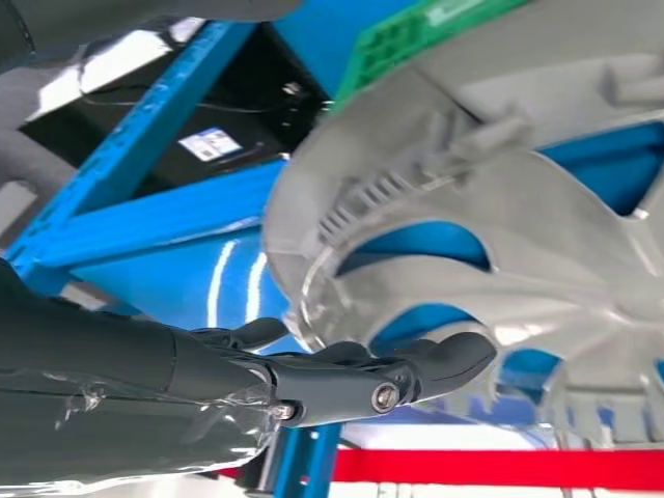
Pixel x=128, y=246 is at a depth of 281 millimetres.
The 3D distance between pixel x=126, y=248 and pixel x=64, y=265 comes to 63 millimetres.
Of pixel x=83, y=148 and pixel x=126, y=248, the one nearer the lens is pixel x=126, y=248.
